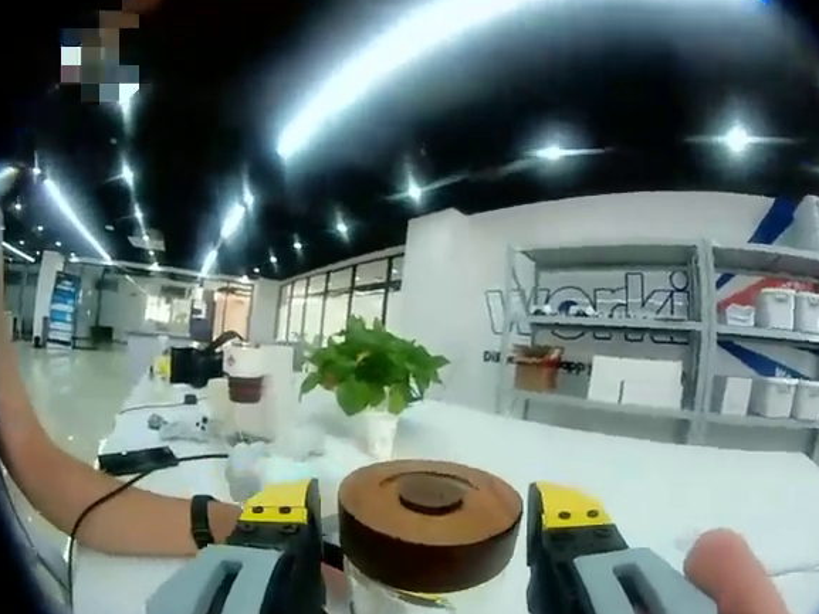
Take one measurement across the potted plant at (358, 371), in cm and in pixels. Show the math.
Physical span: about 27.0 cm
Edge pixels: (321, 347), (408, 405)
Apparent span = sqrt((408 - 321)^2 + (405 - 347)^2) = 105 px
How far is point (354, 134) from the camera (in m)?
2.187
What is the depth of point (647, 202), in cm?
207.2
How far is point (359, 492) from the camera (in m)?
0.096
